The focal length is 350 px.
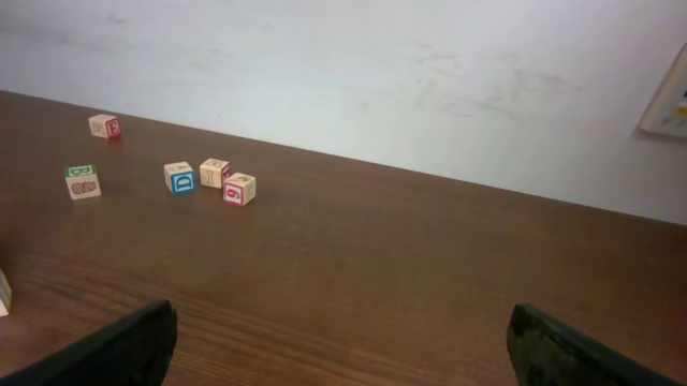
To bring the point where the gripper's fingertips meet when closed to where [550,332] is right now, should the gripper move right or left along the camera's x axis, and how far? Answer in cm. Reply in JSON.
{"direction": "right", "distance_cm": 4.7}

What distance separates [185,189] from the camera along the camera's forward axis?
467mm

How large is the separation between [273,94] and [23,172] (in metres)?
0.372

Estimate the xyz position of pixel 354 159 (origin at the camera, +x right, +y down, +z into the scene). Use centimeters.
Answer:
(2.6, -6.1, 64.5)

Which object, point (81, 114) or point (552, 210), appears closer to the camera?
point (552, 210)

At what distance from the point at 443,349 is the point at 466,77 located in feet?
1.355

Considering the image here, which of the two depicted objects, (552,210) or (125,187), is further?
(552,210)

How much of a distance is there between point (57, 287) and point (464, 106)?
56.8 cm

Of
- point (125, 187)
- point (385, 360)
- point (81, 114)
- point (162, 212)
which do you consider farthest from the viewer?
point (81, 114)

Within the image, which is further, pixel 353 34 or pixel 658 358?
pixel 353 34

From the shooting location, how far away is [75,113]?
26.15 inches

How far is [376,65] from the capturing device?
56.3cm

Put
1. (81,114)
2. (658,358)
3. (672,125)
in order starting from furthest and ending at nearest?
1. (81,114)
2. (672,125)
3. (658,358)

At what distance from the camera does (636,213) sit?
59.3 cm

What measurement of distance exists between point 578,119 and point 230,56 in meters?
0.580

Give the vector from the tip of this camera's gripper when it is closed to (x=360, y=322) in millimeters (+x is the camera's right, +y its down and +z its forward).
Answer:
(18, 84, 222)

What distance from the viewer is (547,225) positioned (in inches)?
20.58

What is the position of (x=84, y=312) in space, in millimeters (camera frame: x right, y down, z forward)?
(-213, 100, 286)

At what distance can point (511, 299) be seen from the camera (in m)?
0.369

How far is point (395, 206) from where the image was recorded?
51.2cm

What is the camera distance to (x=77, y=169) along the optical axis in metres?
0.424

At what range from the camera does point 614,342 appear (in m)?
0.335

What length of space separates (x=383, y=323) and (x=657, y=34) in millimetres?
539

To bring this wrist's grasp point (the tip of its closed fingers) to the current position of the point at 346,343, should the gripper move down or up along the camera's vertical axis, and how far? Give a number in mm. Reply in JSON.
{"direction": "down", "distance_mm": 94}

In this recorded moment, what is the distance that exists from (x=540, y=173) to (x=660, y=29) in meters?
0.243

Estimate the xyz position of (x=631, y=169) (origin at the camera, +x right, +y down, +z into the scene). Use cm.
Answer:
(47.5, -3.6, 56.2)

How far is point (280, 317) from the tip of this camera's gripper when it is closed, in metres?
0.233
